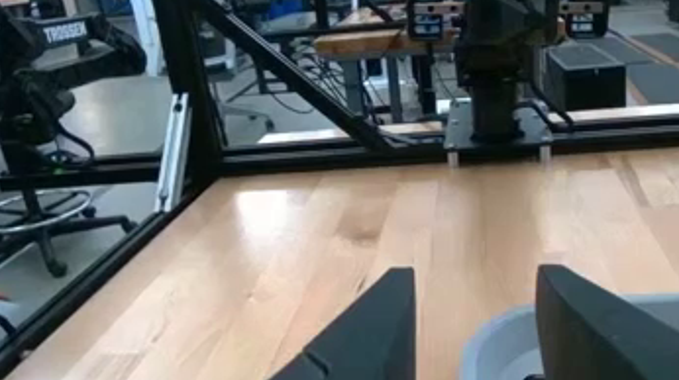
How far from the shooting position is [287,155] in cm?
81.8

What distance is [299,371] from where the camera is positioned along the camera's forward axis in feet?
0.223

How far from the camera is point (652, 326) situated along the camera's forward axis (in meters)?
0.076

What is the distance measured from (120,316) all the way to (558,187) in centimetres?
42.1

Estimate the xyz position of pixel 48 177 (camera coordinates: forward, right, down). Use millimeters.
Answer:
(889, -376, -17)

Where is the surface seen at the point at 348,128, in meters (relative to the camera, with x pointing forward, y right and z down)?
(0.776, 0.013, -0.075)

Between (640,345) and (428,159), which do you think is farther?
(428,159)

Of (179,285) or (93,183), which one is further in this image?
(93,183)

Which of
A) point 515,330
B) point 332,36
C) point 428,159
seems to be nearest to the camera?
point 515,330

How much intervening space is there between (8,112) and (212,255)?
426mm

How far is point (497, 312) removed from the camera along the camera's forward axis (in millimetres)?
441

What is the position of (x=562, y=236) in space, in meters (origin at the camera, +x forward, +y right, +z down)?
(0.529, 0.192, 0.040)

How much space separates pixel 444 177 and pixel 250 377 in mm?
365

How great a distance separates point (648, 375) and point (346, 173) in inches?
28.12

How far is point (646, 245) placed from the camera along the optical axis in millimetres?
488

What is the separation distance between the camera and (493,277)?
1.592 ft

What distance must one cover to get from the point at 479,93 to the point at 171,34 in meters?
0.368

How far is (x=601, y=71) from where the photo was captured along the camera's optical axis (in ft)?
7.734

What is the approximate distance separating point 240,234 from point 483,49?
0.328 m

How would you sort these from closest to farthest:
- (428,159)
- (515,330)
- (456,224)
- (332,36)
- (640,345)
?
(640,345)
(515,330)
(456,224)
(428,159)
(332,36)

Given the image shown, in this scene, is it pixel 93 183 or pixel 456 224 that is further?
pixel 93 183

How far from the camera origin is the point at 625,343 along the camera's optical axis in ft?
0.235

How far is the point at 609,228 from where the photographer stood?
529 mm
